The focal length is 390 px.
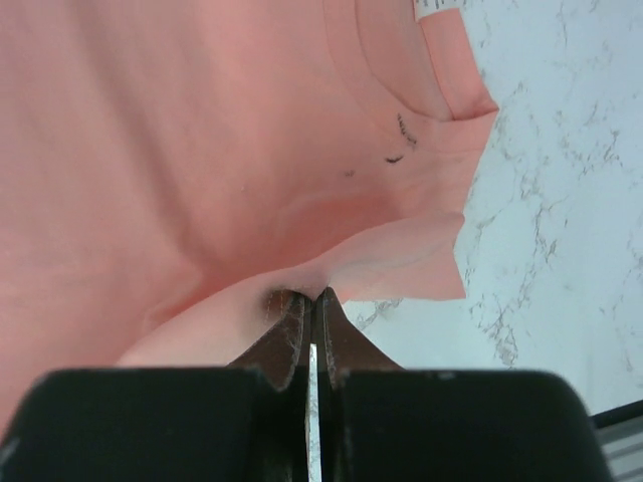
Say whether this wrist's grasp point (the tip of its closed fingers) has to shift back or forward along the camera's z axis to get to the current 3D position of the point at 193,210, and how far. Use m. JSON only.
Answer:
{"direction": "forward", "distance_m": 0.097}

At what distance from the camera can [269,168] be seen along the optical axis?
9.87 inches

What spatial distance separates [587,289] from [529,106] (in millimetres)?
162

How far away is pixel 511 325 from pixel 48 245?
336 mm

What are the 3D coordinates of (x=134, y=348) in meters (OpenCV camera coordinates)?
(-0.120, 0.069, 0.252)

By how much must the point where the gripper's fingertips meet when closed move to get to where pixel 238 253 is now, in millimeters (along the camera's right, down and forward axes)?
(-51, -13, 109)

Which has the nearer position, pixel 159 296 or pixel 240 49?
pixel 240 49

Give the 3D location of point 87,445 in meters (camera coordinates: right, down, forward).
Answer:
(-0.018, 0.016, 0.031)

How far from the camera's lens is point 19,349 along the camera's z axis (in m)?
0.242

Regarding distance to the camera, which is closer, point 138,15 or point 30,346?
point 138,15

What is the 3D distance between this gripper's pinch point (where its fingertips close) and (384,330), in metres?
0.160

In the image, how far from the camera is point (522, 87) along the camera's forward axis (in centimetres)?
27.6

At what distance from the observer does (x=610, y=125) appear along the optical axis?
29.8 centimetres

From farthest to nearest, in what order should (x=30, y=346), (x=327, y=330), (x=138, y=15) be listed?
1. (x=30, y=346)
2. (x=138, y=15)
3. (x=327, y=330)

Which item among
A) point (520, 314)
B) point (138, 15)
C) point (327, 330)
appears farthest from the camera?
point (520, 314)

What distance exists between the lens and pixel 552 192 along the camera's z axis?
299 mm

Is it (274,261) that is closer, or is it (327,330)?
(327,330)

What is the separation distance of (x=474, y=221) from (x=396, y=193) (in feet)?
0.219

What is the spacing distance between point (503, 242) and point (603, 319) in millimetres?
130

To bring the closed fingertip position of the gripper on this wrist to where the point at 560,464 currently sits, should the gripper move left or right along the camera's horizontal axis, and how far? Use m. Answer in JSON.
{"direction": "right", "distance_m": 0.020}

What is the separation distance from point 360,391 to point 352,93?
0.244 m

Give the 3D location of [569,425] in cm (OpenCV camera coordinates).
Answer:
(2.0, 1.5, 3.1)

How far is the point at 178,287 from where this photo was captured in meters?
0.254

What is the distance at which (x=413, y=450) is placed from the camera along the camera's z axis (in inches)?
1.19

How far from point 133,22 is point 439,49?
188 mm

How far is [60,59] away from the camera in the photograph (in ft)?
0.704

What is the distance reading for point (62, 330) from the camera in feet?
0.803
